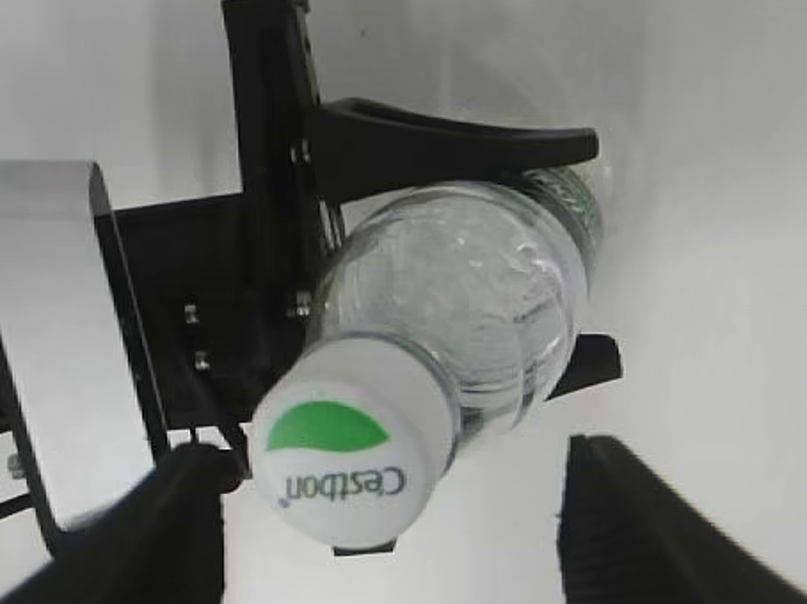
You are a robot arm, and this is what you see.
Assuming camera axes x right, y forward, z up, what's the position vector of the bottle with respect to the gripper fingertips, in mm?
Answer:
10, 64, 28
